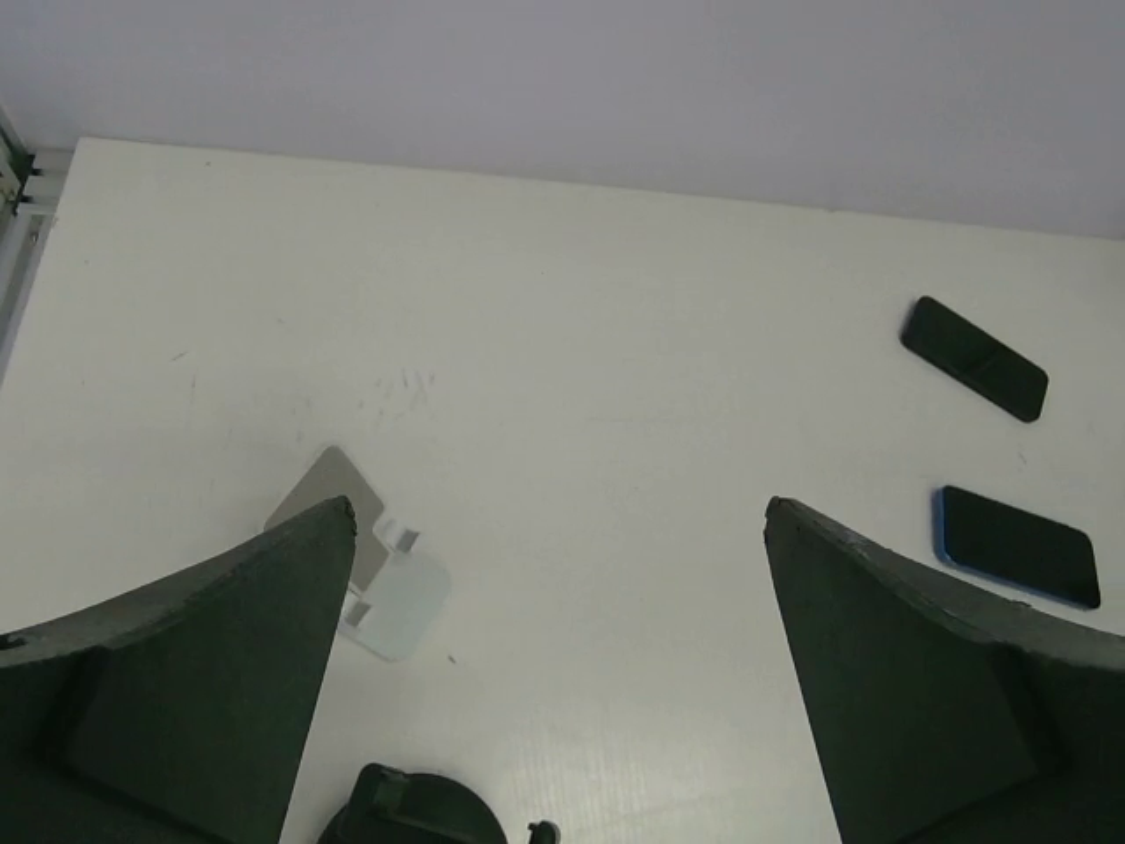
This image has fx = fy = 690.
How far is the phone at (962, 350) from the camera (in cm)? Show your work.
Physical size: about 14.9 cm
Opposite edges: (909, 316), (1042, 402)
Size in pixels = sqrt((1042 - 909)^2 + (402 - 316)^2) = 158 px
Depth = focal length * physical size / size in pixels = 690 * 14.9 / 158 = 65.1 cm
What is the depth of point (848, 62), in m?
0.567
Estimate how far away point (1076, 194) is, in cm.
73.7
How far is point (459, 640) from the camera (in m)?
0.440
